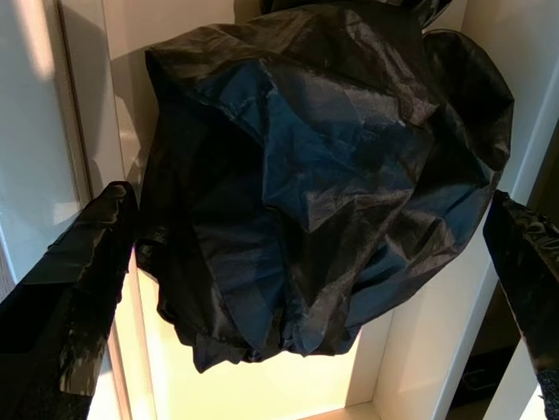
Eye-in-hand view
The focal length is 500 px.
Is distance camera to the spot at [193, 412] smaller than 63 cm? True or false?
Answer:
True.
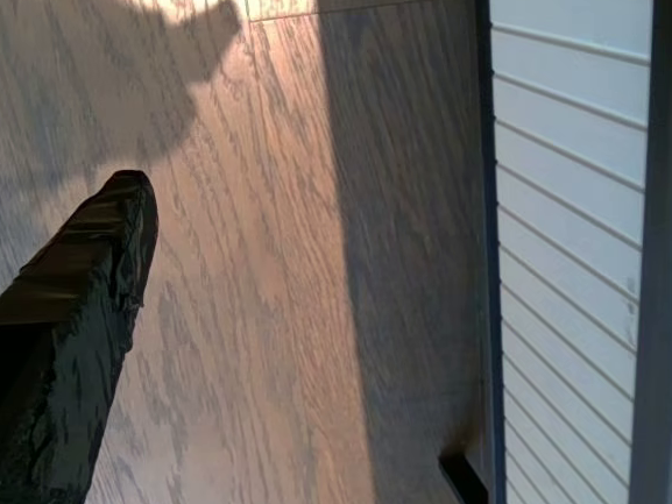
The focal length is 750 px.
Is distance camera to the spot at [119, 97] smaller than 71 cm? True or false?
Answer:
True.
